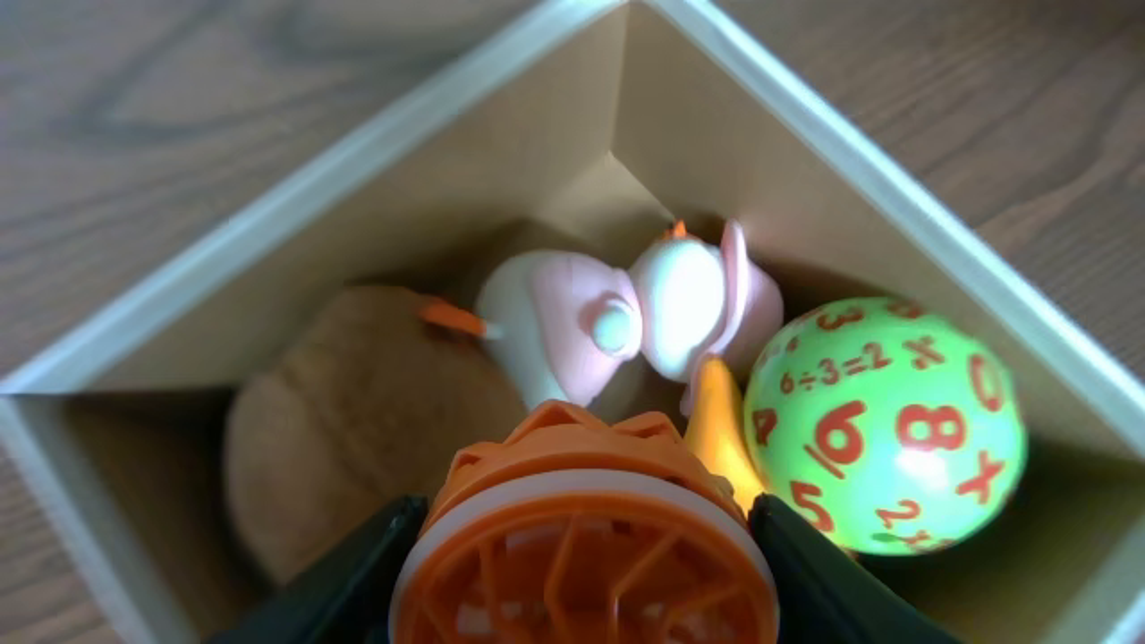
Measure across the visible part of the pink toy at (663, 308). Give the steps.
Actual size ≈ 9.4 cm
Endpoints: (485, 341), (777, 288)
Apparent size = √((777 - 485)² + (341 - 288)²) = 297 px
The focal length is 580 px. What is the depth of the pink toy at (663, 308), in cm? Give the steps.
Distance = focal length × actual size / apparent size = 580 × 9.4 / 297 = 18.4 cm
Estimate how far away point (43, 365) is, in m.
0.126
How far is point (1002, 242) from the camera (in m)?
0.241
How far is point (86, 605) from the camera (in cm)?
20.2
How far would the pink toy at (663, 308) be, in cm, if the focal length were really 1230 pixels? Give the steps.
Distance = focal length × actual size / apparent size = 1230 × 9.4 / 297 = 38.9 cm
